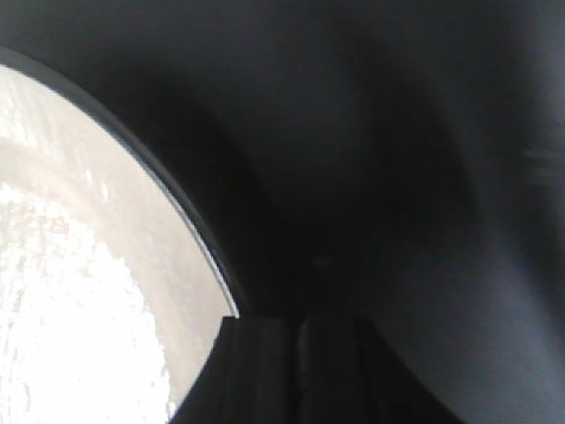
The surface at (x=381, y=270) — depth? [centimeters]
18.0 centimetres
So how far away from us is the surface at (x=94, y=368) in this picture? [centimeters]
19.0 centimetres
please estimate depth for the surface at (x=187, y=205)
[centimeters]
13.1 centimetres
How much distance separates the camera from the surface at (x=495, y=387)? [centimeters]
17.1 centimetres
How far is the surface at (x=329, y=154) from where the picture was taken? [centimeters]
17.8 centimetres
